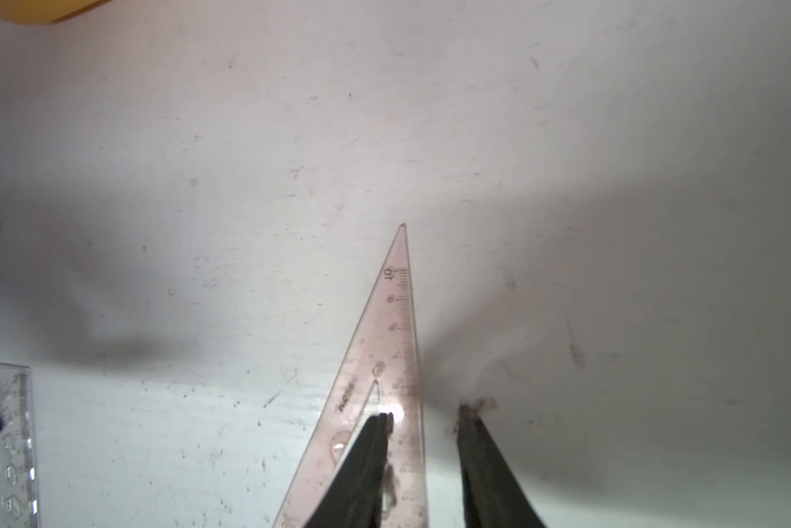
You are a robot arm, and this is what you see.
Question: Compute the distance along the gripper's forward axis from the finger tips to the pinkish triangle at (389, 347). Report lengths in inches. No need to be exact.
Answer: ~1 in

Question: Left of the end effector or right of it, where's the pinkish triangle at (389, 347)?
Answer: left

